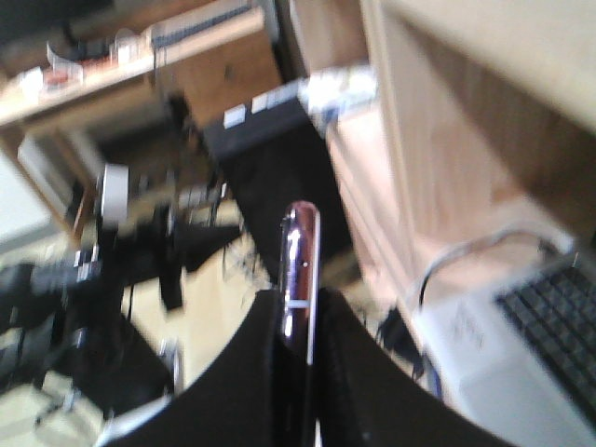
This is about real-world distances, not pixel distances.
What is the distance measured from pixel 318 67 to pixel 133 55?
49.12 inches

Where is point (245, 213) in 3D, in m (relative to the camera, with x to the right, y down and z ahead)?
(-0.171, 0.021, 1.484)

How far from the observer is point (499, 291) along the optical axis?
51.9cm

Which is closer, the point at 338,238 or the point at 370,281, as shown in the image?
the point at 370,281

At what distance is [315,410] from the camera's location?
90mm

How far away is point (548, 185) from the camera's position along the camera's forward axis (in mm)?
636

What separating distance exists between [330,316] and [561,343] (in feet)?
1.466

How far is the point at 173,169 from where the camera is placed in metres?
2.605

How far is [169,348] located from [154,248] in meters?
0.217

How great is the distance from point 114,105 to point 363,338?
197.0cm

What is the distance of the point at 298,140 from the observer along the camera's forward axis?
1.420 metres

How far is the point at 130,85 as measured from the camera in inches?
73.32

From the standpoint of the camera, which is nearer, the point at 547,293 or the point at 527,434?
the point at 527,434

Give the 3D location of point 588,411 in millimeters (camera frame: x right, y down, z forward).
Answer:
(251, 177, 401)

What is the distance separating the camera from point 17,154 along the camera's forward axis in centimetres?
189.1

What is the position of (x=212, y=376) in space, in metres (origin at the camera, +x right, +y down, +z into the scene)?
(-0.014, 0.028, 0.076)

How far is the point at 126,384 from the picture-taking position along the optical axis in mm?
525

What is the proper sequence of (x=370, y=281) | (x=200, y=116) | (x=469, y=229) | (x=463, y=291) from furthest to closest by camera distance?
1. (x=200, y=116)
2. (x=370, y=281)
3. (x=469, y=229)
4. (x=463, y=291)

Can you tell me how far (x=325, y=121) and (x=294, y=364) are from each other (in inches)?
35.65

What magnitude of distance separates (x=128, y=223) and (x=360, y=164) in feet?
1.542

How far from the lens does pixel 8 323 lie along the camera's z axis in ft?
1.477

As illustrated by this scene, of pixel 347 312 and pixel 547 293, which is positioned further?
pixel 547 293

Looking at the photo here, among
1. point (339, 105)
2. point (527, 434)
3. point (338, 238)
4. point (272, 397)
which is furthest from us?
point (338, 238)
